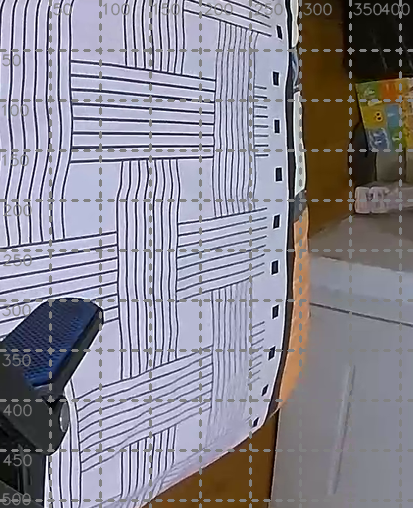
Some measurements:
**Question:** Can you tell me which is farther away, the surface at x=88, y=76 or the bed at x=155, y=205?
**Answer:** the bed at x=155, y=205

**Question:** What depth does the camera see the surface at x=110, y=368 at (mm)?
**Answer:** about 442 mm

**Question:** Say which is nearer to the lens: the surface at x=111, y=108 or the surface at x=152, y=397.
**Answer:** the surface at x=111, y=108

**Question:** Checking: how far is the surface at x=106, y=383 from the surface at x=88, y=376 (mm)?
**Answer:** about 23 mm

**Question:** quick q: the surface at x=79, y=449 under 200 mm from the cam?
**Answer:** no

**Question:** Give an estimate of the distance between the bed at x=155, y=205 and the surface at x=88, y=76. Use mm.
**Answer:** about 124 mm

